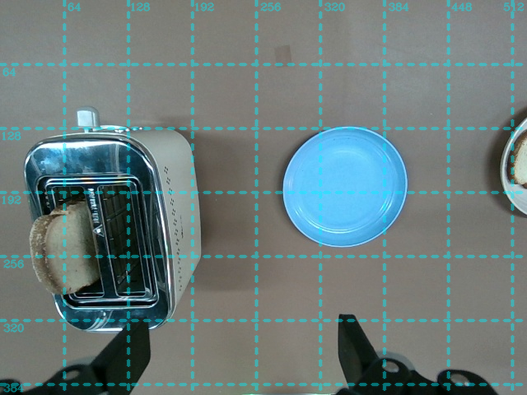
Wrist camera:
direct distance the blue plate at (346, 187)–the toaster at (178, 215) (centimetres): 27
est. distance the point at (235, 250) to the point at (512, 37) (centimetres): 54
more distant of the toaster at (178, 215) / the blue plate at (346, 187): blue plate
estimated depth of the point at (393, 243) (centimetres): 56
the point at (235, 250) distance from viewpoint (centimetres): 57
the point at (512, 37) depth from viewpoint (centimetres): 47
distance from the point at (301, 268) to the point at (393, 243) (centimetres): 17
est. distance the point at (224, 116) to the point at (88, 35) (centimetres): 23
